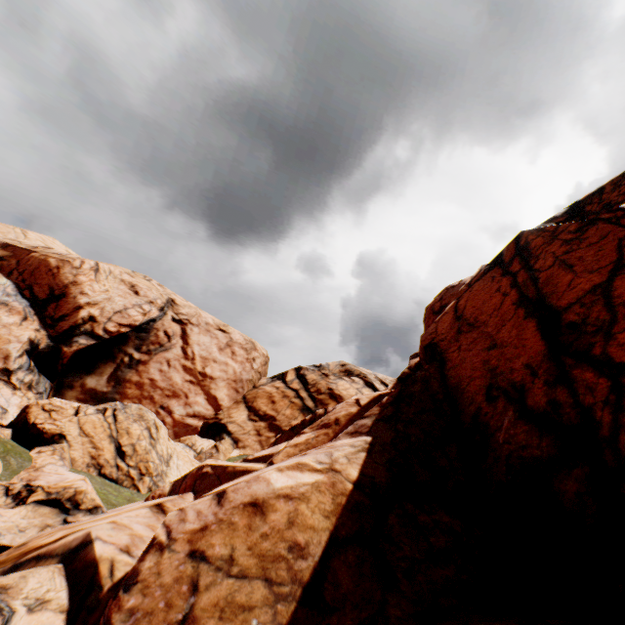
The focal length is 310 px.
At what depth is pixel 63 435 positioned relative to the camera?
17.5m

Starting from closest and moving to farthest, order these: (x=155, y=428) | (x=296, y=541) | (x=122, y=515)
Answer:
(x=296, y=541), (x=122, y=515), (x=155, y=428)

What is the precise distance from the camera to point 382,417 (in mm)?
10914

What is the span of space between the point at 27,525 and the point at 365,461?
1184 centimetres

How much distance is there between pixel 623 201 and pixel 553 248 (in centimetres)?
276

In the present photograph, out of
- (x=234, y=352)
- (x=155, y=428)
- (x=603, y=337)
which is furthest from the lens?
(x=234, y=352)

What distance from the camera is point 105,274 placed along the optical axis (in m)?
31.8

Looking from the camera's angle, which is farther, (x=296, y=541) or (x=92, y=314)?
(x=92, y=314)

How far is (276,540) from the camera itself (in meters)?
6.18

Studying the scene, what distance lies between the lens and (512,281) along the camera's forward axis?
1138 centimetres

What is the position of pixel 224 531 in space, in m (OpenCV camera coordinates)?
(-1.76, 4.37, 6.22)

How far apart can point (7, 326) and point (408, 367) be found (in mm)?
30263

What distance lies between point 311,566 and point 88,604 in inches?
204

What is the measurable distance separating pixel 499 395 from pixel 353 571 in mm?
6636

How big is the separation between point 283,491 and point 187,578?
2300 millimetres

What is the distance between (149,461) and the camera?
63.3 feet

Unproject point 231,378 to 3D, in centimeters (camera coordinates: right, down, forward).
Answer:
(-965, 790, 3744)

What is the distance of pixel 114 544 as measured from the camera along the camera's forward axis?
8.31 metres

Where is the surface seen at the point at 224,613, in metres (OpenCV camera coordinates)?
(-1.46, 4.97, 5.16)

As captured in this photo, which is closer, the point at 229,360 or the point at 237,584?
the point at 237,584

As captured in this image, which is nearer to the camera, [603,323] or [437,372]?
[603,323]

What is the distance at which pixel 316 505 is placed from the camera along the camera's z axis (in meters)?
6.95

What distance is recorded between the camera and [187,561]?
5762 mm
